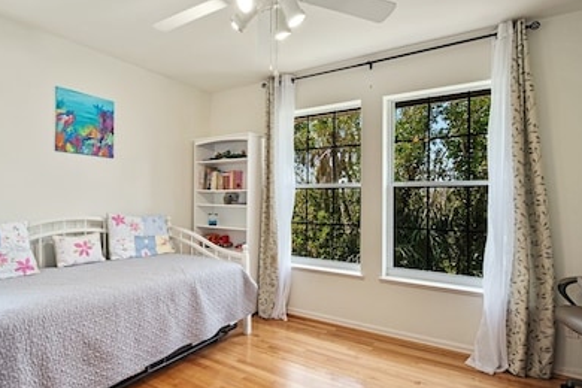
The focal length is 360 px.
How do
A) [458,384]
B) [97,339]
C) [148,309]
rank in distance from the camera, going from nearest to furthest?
[97,339], [148,309], [458,384]

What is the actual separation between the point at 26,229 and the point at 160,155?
1.55 m

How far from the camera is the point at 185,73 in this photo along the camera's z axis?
3.61 metres

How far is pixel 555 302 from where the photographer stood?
2730mm

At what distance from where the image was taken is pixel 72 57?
9.04 feet

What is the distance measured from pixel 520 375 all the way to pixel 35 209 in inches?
143

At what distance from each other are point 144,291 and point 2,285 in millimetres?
798

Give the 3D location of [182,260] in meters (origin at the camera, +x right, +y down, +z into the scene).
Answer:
(-0.92, 0.56, 2.90)

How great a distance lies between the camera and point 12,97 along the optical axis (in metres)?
2.34

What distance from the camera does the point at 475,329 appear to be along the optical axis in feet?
9.78

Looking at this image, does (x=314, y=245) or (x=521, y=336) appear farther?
(x=314, y=245)

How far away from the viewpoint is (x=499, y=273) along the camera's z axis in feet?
9.17

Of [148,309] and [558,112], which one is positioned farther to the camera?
[558,112]

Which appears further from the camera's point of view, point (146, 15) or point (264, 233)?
point (264, 233)

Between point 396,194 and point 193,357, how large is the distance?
2.18m

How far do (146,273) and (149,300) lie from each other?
0.93 ft

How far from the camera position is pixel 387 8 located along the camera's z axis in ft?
6.02

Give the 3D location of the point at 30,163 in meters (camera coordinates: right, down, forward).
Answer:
(-1.96, -0.23, 2.45)

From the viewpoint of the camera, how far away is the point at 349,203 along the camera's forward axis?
3.57 meters

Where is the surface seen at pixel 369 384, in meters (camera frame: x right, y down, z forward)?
(0.47, 1.22, 2.39)

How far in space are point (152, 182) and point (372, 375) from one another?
100 inches

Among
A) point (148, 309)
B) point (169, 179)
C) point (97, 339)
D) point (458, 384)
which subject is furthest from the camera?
point (169, 179)

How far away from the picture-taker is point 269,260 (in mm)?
3649
